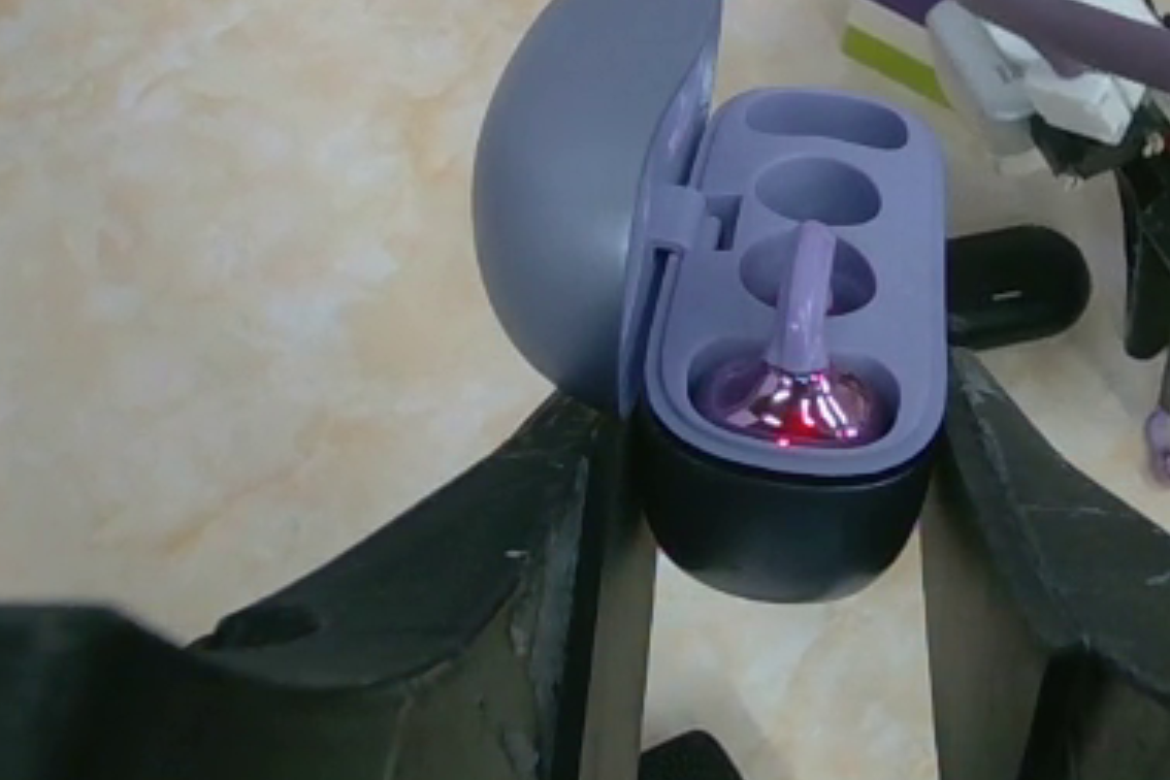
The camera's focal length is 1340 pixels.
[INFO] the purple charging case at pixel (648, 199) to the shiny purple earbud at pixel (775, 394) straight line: 2.1 cm
